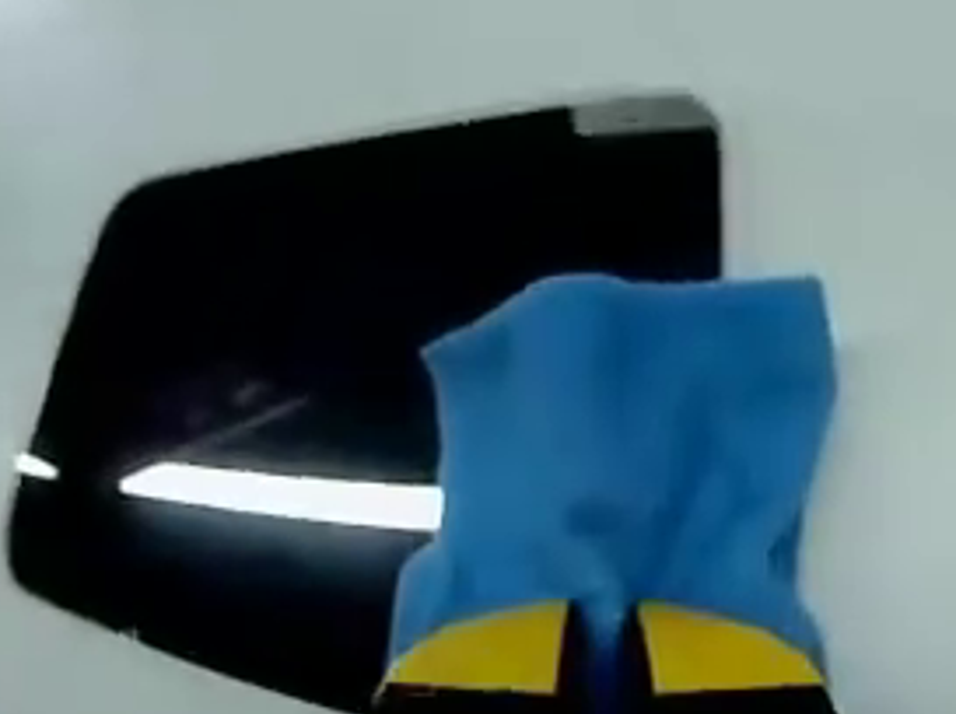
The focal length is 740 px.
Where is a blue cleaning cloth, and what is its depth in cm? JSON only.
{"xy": [632, 428], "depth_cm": 11.4}
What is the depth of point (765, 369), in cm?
12.0
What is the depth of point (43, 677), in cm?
16.6
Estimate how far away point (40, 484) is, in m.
0.200
